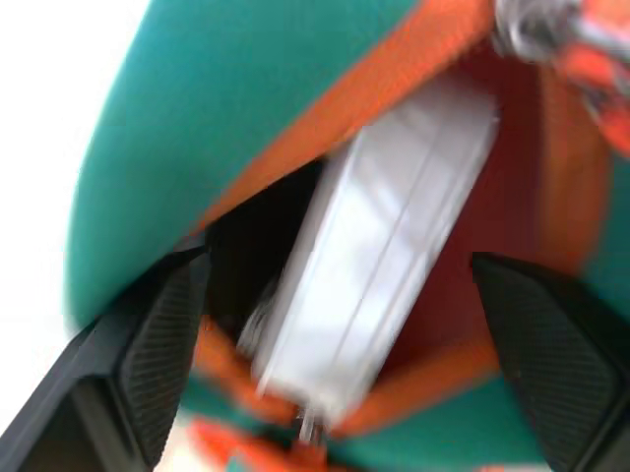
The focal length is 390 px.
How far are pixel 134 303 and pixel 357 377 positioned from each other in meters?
0.056

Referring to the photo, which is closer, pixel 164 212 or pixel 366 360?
pixel 164 212

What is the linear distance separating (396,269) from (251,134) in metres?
0.044

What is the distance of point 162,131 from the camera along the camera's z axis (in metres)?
0.062

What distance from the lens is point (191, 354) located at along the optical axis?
0.273 ft

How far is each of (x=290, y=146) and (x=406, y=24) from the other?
0.026m

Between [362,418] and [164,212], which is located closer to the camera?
[164,212]

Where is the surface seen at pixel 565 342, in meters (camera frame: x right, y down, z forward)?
(0.043, 0.018, 0.066)

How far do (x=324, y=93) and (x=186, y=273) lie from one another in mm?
43

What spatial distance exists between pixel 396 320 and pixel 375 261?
0.016 m

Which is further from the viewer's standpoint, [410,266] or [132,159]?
[410,266]

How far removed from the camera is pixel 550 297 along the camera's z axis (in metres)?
0.070

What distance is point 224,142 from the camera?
0.209 ft

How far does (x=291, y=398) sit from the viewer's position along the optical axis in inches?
3.88

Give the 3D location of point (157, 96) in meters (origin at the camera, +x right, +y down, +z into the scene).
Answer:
(-0.025, -0.022, 0.061)

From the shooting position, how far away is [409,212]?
8.6 centimetres

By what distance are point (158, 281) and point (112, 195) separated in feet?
0.057

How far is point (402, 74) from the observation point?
61mm

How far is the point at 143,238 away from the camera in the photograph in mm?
68

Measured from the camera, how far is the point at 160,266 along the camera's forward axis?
7.5cm

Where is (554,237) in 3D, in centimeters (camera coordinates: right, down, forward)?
(5.2, 0.0, 8.3)
